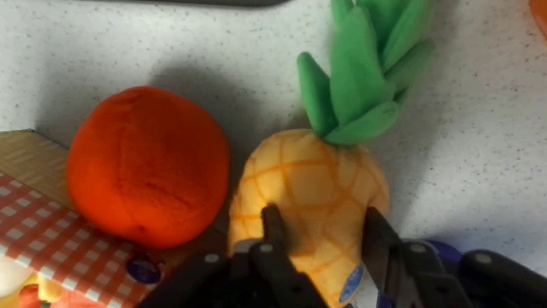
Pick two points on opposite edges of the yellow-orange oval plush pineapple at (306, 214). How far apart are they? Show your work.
Actual span ≈ 6.1 cm
Opposite edges: (236, 189), (362, 234)
Span in the image = √((362 - 236)² + (234 - 189)²) = 134 px
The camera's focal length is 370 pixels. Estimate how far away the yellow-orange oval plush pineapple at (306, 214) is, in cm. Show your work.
Depth = focal length × actual span / span in the image = 370 × 6.1 / 134 = 16.8 cm
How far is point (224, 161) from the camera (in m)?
0.187
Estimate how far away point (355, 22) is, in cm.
14.1
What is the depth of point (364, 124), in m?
0.146
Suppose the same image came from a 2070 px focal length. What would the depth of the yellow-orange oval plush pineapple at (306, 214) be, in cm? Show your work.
Depth = focal length × actual span / span in the image = 2070 × 6.1 / 134 = 94.2 cm
